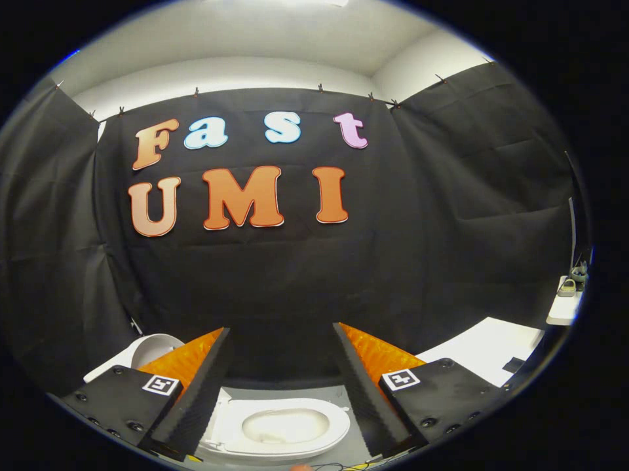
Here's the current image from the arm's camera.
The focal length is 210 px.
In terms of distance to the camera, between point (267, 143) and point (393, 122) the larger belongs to point (393, 122).
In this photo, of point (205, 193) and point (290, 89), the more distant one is point (290, 89).
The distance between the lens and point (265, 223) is 40 in.
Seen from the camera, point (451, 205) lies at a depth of 44 in.
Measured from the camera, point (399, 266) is 47 in away.
